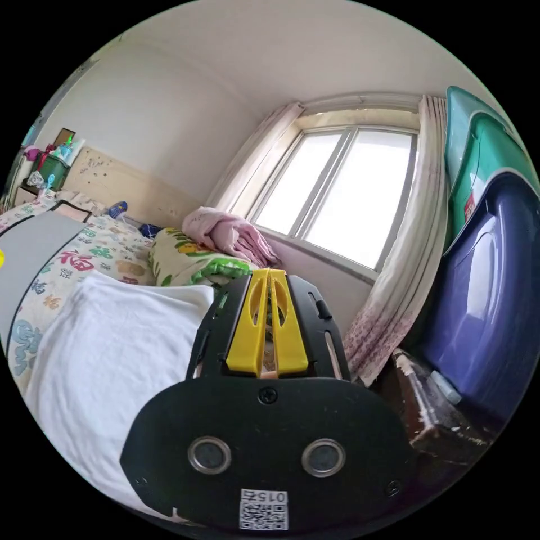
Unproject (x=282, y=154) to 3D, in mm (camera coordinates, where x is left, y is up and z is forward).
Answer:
(-225, 1895, 2053)

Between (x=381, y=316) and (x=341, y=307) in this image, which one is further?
(x=341, y=307)

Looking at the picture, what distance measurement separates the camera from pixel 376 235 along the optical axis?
124.4 cm

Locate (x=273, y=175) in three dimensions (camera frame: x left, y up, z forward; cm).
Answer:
(-7.1, 149.7, 207.4)

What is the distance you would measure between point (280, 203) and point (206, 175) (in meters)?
1.484

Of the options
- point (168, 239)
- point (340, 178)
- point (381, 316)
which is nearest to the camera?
point (381, 316)

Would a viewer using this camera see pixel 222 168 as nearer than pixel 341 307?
No

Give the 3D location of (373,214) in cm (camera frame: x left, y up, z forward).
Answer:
(-103.2, 60.7, 129.1)

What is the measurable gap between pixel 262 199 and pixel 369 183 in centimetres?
140.3

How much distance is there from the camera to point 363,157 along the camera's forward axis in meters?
1.436

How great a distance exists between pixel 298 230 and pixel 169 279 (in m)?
1.391

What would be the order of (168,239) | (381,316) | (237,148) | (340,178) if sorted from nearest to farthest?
(381,316) < (168,239) < (340,178) < (237,148)

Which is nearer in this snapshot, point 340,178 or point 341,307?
point 341,307

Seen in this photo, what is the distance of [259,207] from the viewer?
6.918ft

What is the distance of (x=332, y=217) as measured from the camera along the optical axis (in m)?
1.536

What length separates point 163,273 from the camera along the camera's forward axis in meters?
0.715

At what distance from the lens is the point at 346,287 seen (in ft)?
3.466

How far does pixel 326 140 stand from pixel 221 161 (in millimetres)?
1791

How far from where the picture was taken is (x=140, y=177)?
5.127 feet

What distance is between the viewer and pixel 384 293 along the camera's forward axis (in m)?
0.677

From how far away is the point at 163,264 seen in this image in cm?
76.7

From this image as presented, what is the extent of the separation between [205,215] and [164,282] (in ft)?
1.756

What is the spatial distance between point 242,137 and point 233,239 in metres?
2.767
